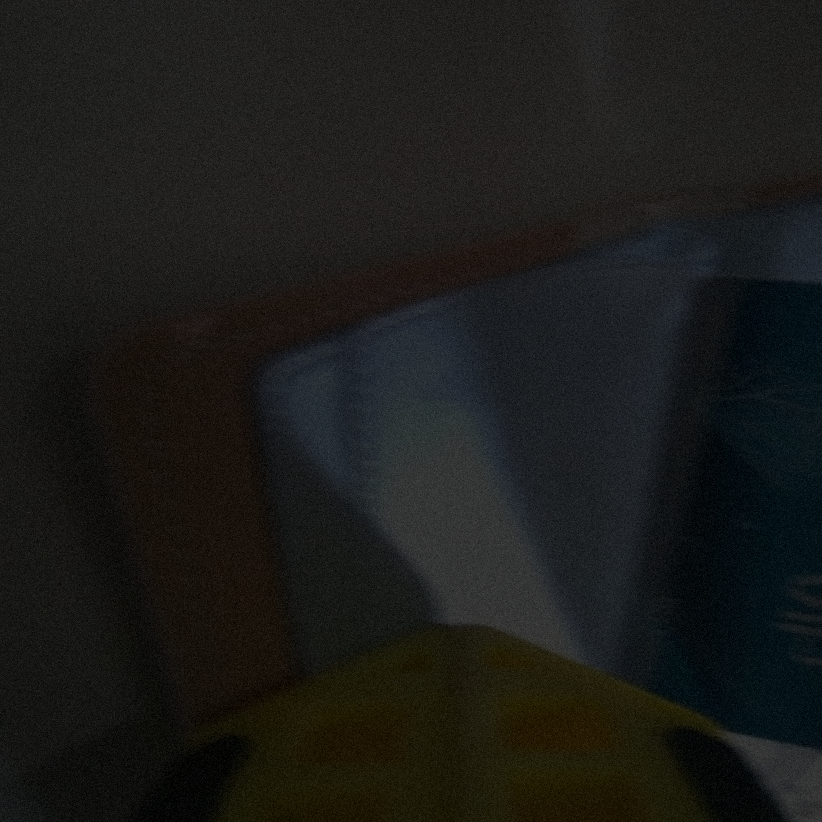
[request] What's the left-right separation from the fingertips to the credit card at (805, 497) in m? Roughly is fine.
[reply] 0.06 m right.
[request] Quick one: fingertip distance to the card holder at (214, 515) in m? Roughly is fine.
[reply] 0.04 m.
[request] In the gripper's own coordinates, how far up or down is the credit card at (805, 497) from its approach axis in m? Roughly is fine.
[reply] 0.01 m up.
